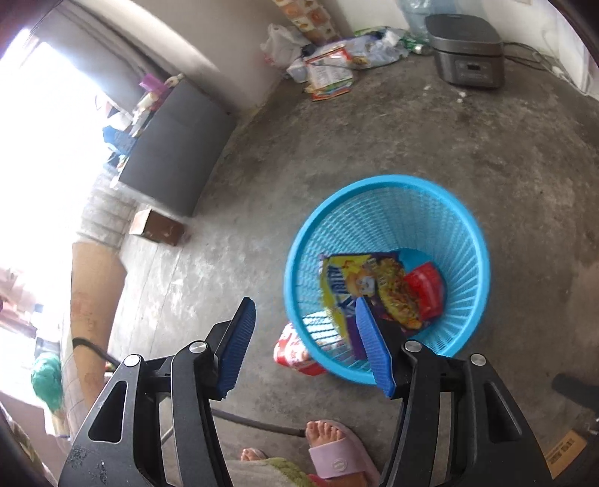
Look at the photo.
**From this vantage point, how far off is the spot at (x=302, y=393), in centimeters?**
44.6 centimeters

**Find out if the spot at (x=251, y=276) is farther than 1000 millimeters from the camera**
no

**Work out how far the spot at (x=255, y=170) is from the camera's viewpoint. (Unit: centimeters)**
80.7 centimeters

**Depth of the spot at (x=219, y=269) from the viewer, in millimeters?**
728 millimeters

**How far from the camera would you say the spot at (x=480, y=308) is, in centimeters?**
18.7 centimeters

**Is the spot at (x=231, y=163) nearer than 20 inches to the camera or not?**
no

